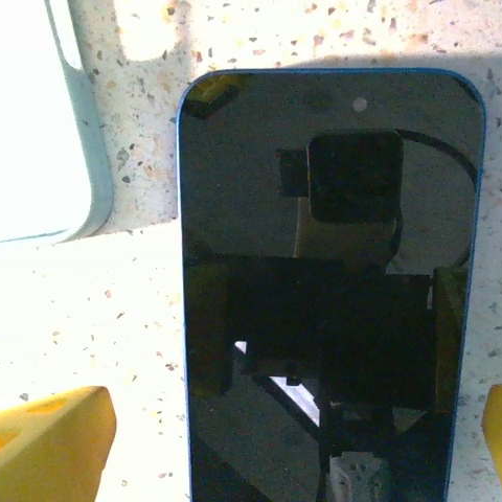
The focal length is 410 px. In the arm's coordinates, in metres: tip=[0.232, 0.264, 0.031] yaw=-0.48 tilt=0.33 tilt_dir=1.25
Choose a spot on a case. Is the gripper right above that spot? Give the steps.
Case: pixel (19, 115)
Going straight down, the gripper lands at: (301, 376)
Error right in the image ~ -0.074 m
Error up in the image ~ 0.071 m
Image right, in the arm's axes = (cos(yaw), sin(yaw)) = (cos(-0.48), sin(-0.48)) = (0.887, -0.462)
Image up, in the arm's axes = (-sin(yaw), cos(yaw)) = (0.462, 0.887)
Move = error right * image right + error up * image up = -0.074 * (0.887, -0.462) + 0.071 * (0.462, 0.887) = (-0.033, 0.097) m
Goal = tip + move = (0.232, 0.264) + (-0.033, 0.097) = (0.199, 0.361) m
Length of the move = sqrt((-0.033)**2 + 0.097**2) = 0.102 m
Lined up (within 0.02 m)? 0.102 >= 0.02, so no
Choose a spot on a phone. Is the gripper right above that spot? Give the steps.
Phone: pixel (327, 293)
Going straight down, the gripper lands at: (301, 376)
Error right in the image ~ 0.007 m
Error up in the image ~ 0.024 m
Image right, in the arm's axes = (cos(yaw), sin(yaw)) = (cos(-0.48), sin(-0.48)) = (0.887, -0.462)
Image up, in the arm's axes = (-sin(yaw), cos(yaw)) = (0.462, 0.887)
Move = error right * image right + error up * image up = 0.007 * (0.887, -0.462) + 0.024 * (0.462, 0.887) = (0.017, 0.018) m
Goal = tip + move = (0.232, 0.264) + (0.017, 0.018) = (0.249, 0.282) m
Length of the move = sqrt(0.017**2 + 0.018**2) = 0.025 m
Lined up (within 0.02 m)? 0.025 >= 0.02, so no
